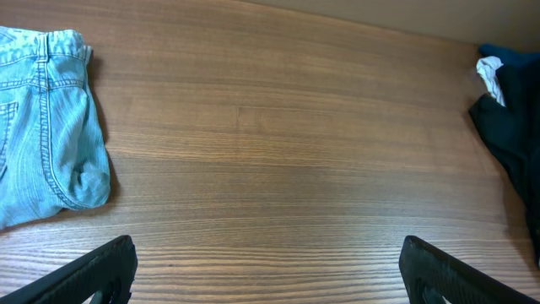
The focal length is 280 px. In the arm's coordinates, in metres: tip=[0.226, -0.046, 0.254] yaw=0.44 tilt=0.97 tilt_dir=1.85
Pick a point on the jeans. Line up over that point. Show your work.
Jeans: pixel (55, 176)
Where the gripper would land: (217, 285)
Gap right in the picture ≈ -0.185 m
Gap up in the picture ≈ 0.097 m
Picture right, in the arm's axes = (cos(yaw), sin(yaw)) = (cos(0.44), sin(0.44)) = (0.905, 0.426)
Picture up, in the arm's axes = (-sin(yaw), cos(yaw)) = (-0.426, 0.905)
Move = gap right × picture right + gap up × picture up = -0.185 × (0.905, 0.426) + 0.097 × (-0.426, 0.905) = (-0.209, 0.009) m
New position = tip + move = (0.226, -0.046) + (-0.209, 0.009) = (0.017, -0.037) m
Length of the move = √((-0.209)² + 0.009²) = 0.209 m
Lined up already (within 0.02 m)? 0.209 ≥ 0.02, so no
